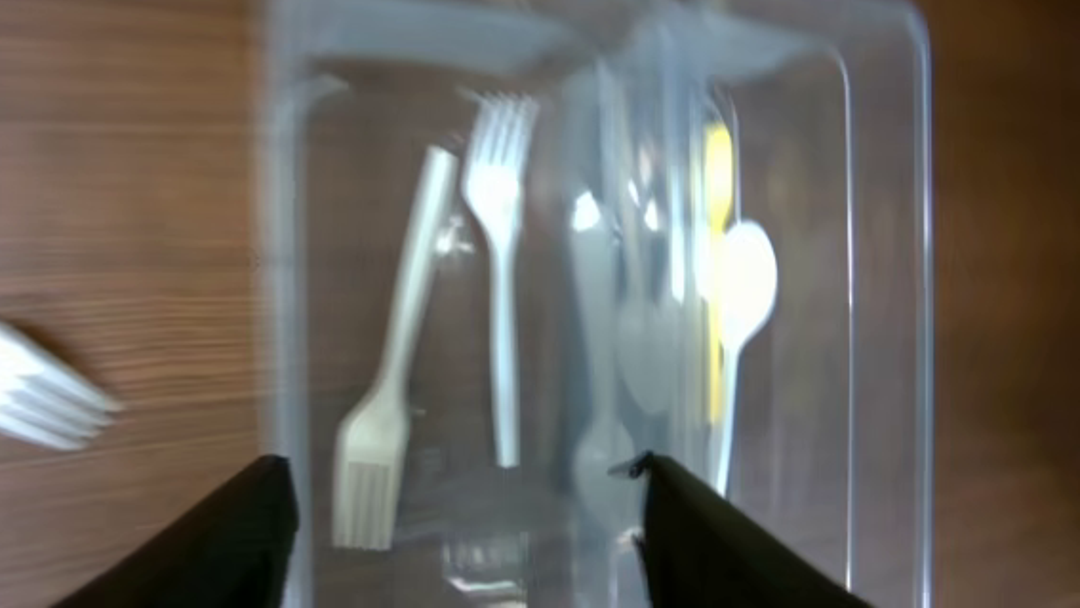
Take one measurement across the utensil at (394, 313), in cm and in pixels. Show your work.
True size ~ 15.9 cm
Edges: (354, 546), (417, 188)
Size in pixels = sqrt((417 - 354)**2 + (546 - 188)**2) = 364 px
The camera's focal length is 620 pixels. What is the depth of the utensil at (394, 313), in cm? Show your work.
Distance = focal length * true size / size in pixels = 620 * 15.9 / 364 = 27.1 cm
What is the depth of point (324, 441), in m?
0.26
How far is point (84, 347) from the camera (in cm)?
22.6
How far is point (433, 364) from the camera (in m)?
0.28
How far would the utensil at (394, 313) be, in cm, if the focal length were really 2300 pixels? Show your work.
Distance = focal length * true size / size in pixels = 2300 * 15.9 / 364 = 100.5 cm
